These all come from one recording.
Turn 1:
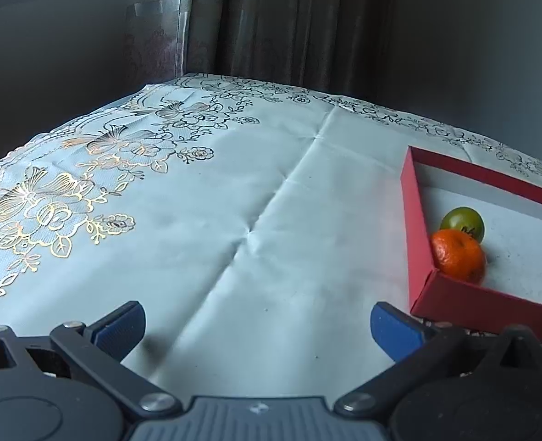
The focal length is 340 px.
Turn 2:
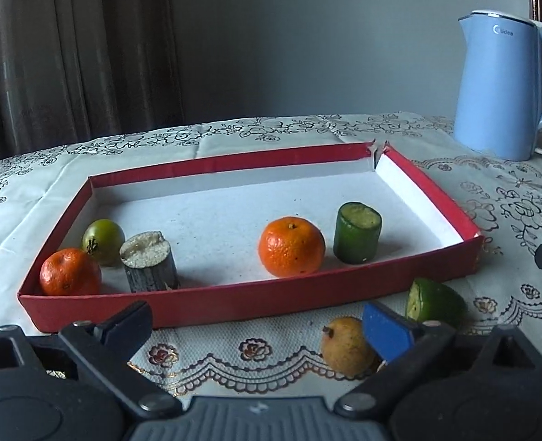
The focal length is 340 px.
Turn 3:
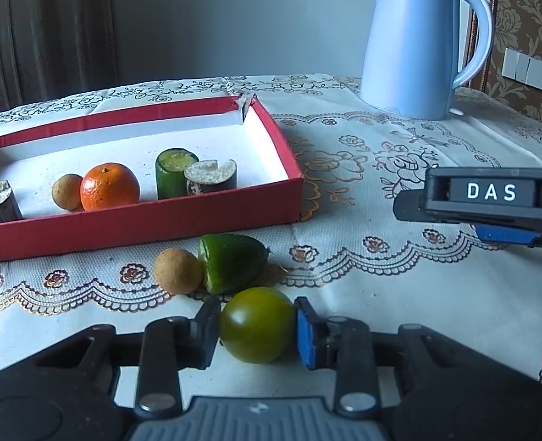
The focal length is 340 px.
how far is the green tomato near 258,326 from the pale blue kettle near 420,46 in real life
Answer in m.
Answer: 0.46 metres.
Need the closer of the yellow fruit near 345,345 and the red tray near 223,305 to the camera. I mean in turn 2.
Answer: The yellow fruit.
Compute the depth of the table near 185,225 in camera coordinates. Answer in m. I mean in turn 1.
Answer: 0.22 metres.
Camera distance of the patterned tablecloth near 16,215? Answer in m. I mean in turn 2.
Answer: 0.32 metres.
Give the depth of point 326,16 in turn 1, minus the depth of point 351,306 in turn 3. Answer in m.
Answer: 0.61 metres.
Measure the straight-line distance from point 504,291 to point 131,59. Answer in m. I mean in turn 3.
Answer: 1.32 metres.
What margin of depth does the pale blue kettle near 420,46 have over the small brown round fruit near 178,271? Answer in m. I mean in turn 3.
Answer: 0.24 metres.
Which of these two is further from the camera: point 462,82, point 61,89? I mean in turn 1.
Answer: Point 462,82.
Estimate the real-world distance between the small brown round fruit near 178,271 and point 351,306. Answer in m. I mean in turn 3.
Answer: 0.09 metres.
